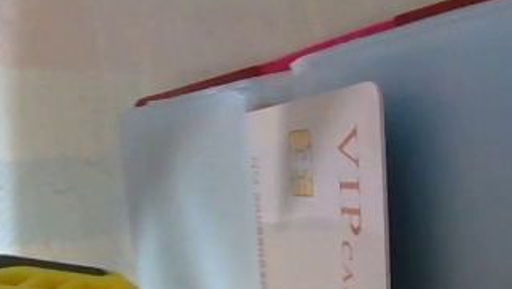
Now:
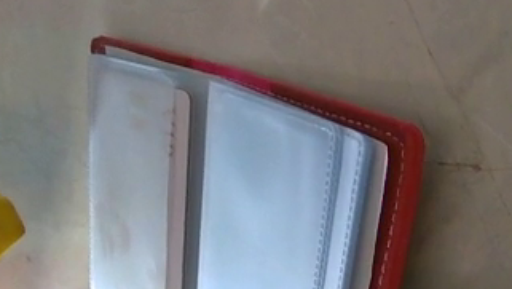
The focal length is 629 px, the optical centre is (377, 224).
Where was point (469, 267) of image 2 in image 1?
out of view
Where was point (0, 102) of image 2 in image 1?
[59, 141]
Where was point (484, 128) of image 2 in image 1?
out of view
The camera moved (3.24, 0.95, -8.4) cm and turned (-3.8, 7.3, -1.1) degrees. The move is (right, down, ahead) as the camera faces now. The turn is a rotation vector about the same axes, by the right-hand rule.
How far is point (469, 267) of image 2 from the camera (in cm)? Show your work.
In image 1: out of view, so can't triangulate
Depth by eye ≈ 14.3 cm
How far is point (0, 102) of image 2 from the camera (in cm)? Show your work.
In image 1: (59, 141)
Lens distortion: small
Without the rotation = (59, 141) rotated by (3.8, -7.3, 1.1) degrees = (-52, 82)
Disparity in x = -52 - 0 = -52 px
Pixels from centre = -52 - 377 = -429 px
Depth = (focal length · move right - pixels from centre · move ahead) / disparity = (629 · 3.24 - (-429) · (-8.4)) / (-52) = (2037.96 - 3603.6) / (-52) = -1565.64 / (-52) = 30.1 cm
